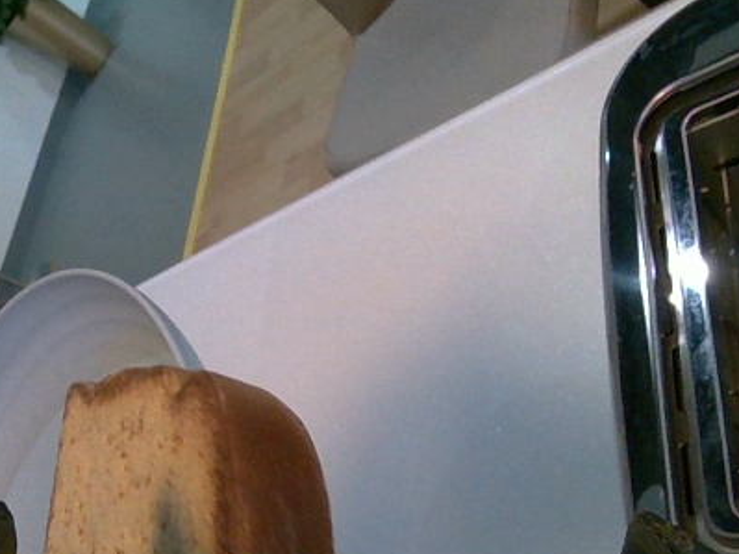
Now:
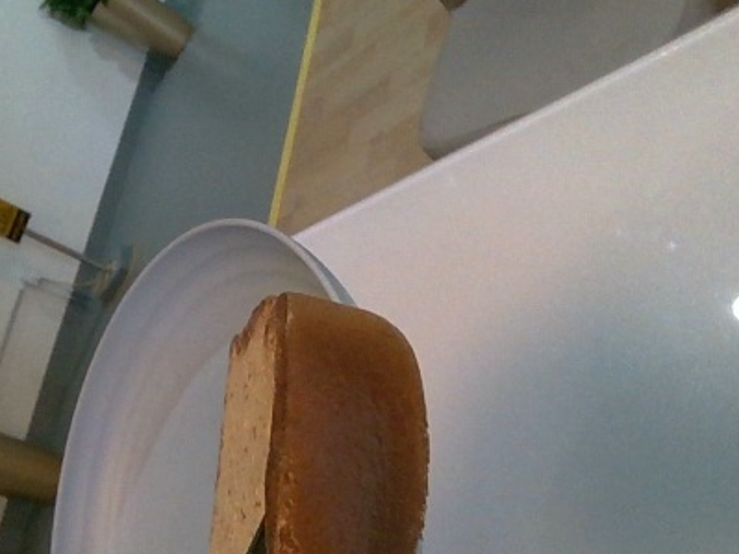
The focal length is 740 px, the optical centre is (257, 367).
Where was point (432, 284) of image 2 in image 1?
[321, 305]
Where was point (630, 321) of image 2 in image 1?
[499, 342]
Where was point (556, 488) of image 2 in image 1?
[431, 506]
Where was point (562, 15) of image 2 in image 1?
[456, 45]
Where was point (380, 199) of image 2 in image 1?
[275, 220]
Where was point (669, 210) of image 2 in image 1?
[534, 235]
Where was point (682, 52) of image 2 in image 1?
[546, 85]
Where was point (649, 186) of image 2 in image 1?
[517, 211]
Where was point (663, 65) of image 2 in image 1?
[530, 97]
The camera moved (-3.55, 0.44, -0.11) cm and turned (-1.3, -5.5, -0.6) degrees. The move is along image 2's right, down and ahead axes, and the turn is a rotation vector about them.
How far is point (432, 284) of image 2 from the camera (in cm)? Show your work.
In image 1: (321, 305)
Lens distortion: small
With the camera's turn undone = (321, 305) rotated by (1.3, 5.5, 0.6) degrees = (394, 288)
Disparity in x = 394 − 432 = -38 px
Pixels from centre = 394 − 257 = 137 px
Depth = (focal length × move right − pixels from centre × move ahead) ÷ disparity = (740 × (-3.55) − 137 × (-0.11)) ÷ (-38) = (-2627 − (-15.07)) ÷ (-38) = -2611.93 ÷ (-38) = 68.7 cm
